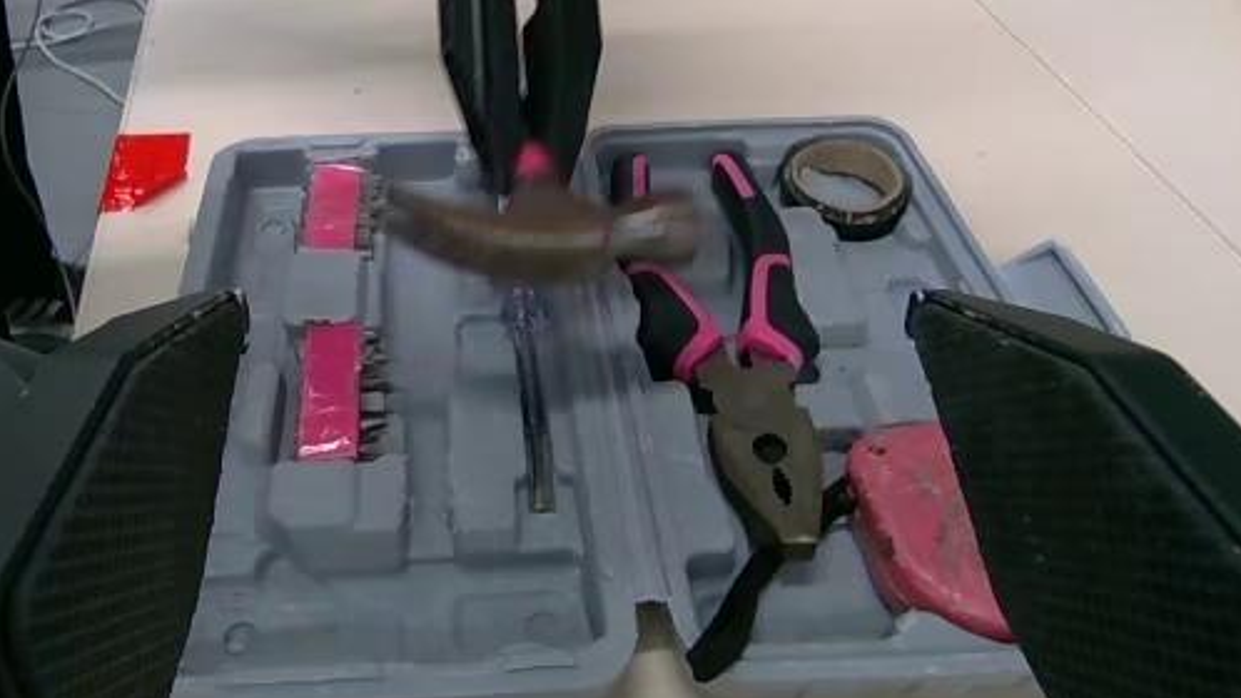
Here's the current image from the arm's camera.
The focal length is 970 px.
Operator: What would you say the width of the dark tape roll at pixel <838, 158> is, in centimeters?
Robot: 4.3 centimeters
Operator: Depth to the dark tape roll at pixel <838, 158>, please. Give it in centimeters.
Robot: 34.0 centimeters
